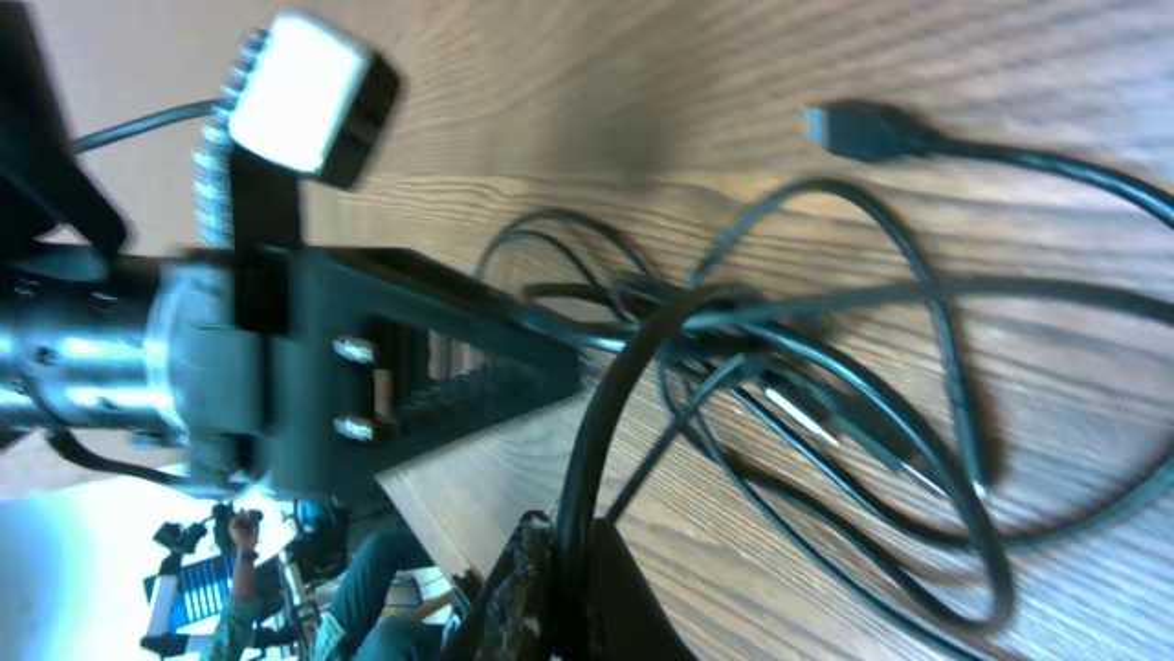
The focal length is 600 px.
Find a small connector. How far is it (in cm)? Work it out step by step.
Position in the image: (866, 131)
Opposite edges: (865, 160), (873, 104)
Size in pixels = √((873 − 865)² + (160 − 104)²) = 57 px
Actual size ≈ 1.7 cm
Depth = focal length × actual size ÷ size in pixels = 600 × 1.7 ÷ 57 = 17.9 cm
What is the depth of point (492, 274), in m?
0.427
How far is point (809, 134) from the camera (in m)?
0.201
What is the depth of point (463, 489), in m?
0.548
